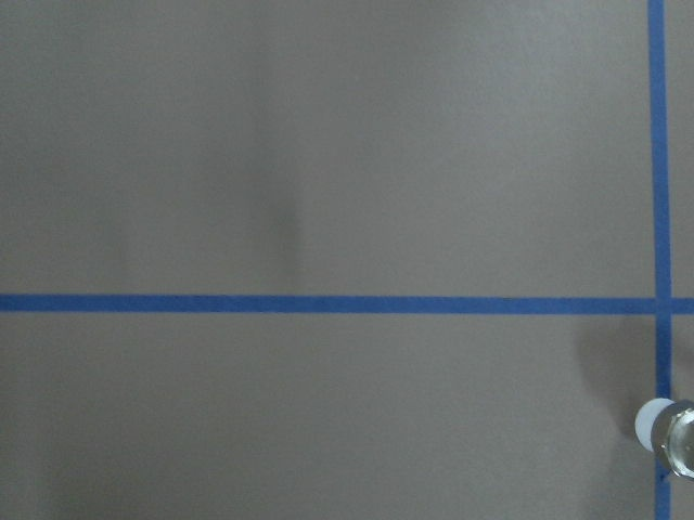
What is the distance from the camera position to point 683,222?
31.9cm

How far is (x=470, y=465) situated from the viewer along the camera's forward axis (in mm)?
315

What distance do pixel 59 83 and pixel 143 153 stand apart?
6.6 centimetres

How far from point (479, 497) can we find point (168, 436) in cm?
19.7

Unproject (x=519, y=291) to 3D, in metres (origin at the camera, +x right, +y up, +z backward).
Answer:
(0.108, -0.019, -0.315)

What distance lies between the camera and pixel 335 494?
0.31m

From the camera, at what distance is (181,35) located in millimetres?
307

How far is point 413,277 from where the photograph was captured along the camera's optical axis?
313 millimetres

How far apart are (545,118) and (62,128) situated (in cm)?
29.8

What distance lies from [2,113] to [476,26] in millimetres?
295

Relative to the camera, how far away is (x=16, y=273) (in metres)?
0.30

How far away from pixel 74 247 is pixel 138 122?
0.279ft

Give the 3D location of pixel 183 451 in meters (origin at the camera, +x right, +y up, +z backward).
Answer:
(-0.100, -0.116, -0.308)

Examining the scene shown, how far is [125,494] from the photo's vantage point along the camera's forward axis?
0.31 m

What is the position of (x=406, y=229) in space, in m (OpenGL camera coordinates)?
(0.037, 0.021, -0.313)

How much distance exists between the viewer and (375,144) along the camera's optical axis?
1.023ft

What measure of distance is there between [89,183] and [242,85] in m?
0.11

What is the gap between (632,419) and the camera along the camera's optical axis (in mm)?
318
